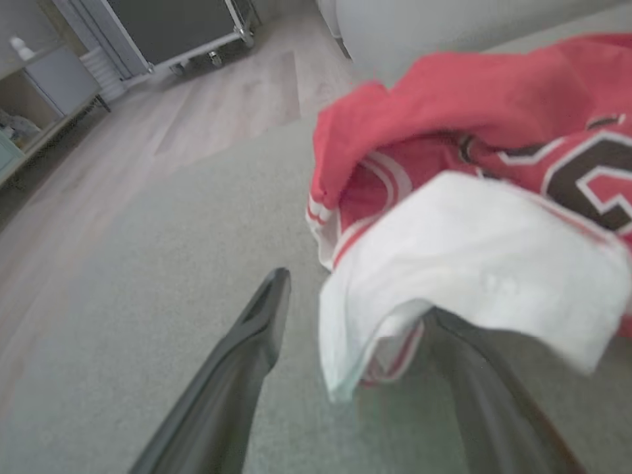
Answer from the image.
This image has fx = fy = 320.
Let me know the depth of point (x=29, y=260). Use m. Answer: 1.27 m
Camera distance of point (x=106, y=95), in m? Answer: 2.71 m
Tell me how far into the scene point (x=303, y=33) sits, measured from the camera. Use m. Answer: 2.31 m
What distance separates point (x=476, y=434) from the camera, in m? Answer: 0.06 m
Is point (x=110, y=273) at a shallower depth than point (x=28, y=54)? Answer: Yes
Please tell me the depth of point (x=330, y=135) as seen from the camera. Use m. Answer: 0.14 m
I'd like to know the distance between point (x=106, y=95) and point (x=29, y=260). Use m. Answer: 1.96 m
